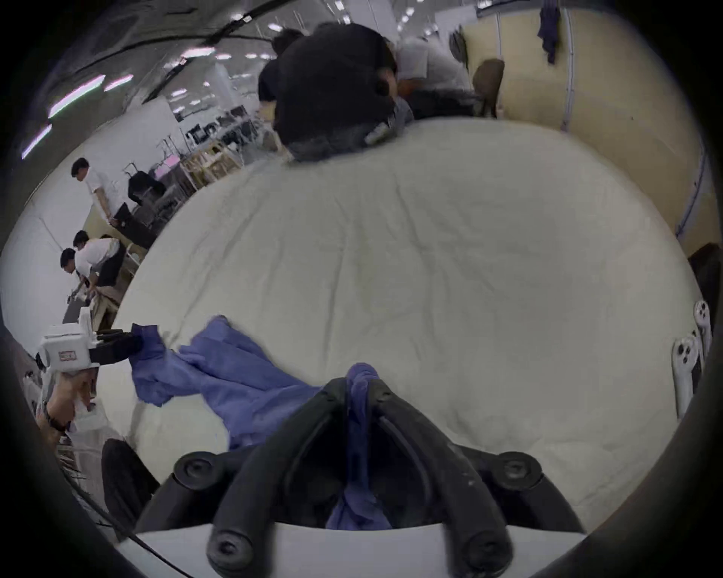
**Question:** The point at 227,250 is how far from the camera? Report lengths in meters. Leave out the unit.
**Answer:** 0.401

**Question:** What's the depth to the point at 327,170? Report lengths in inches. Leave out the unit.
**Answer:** 19.3

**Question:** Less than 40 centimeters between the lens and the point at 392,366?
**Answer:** Yep.

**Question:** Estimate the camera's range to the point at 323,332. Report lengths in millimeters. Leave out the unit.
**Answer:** 243

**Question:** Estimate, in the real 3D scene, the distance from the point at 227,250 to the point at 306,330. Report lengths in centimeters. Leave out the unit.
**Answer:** 30.4

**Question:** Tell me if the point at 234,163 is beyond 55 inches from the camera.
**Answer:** Yep.

